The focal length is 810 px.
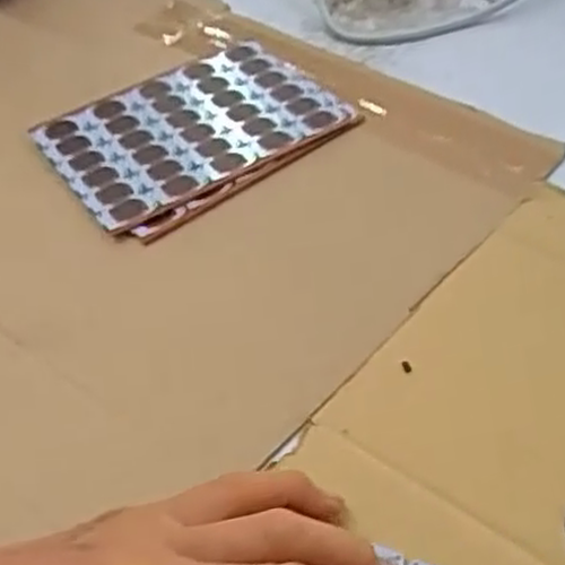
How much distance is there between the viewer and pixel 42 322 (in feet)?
1.372

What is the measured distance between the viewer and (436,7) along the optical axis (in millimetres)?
584

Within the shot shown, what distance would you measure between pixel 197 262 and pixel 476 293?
14.0cm

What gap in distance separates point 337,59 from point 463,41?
0.299 feet

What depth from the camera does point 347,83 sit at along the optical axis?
53.7 centimetres

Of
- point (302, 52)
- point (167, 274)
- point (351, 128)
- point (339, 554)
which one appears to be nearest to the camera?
point (339, 554)

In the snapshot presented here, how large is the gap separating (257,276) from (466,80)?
0.887 feet

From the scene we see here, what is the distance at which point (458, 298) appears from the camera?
0.384 meters

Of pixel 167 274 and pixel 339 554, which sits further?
pixel 167 274

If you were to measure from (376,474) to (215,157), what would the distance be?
227mm

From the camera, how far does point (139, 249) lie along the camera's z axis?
43.8 cm

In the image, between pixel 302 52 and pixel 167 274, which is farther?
pixel 302 52

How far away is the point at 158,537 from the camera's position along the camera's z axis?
0.863ft

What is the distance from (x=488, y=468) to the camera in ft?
1.030

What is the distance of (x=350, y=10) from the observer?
23.68 inches

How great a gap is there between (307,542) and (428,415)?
10.0 centimetres

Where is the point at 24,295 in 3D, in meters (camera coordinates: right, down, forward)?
(-0.126, 0.008, 0.435)

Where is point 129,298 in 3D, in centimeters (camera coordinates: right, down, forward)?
(-7.3, 0.9, 41.6)

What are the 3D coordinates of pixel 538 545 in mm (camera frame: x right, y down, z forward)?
(94, 97, 284)

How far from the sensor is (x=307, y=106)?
504 mm

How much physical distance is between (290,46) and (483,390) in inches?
12.25

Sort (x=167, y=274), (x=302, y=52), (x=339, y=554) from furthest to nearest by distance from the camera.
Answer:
(x=302, y=52), (x=167, y=274), (x=339, y=554)
